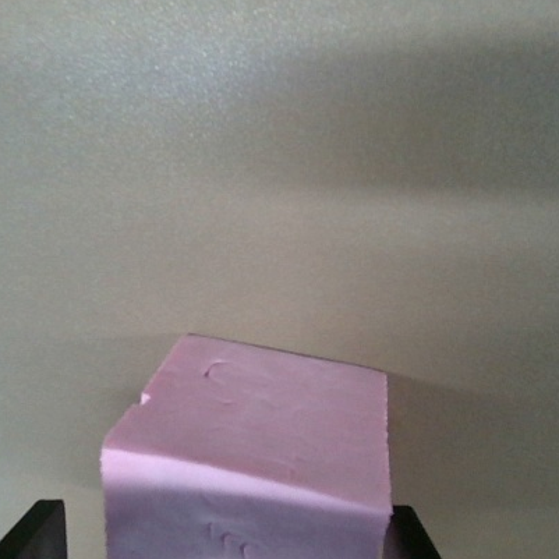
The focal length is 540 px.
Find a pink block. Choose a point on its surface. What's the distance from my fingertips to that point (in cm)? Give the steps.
Where the fingertips would meet: pixel (225, 532), depth ~ 16.4 cm
Pink block: pixel (247, 485), depth ~ 11.1 cm
Forward = object depth - fingertip depth = 11.1 - 16.4 = -5.3 cm
Right of the fingertips ~ 0.8 cm
Down from the fingertips ~ -3.0 cm
Straight-line distance = sqrt(forward**2 + right**2 + down**2) = sqrt((-5.3)**2 + 0.8**2 + (-3.0)**2) = 6.1 cm
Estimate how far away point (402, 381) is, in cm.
16.0
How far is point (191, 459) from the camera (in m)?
0.112
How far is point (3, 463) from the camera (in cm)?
20.7
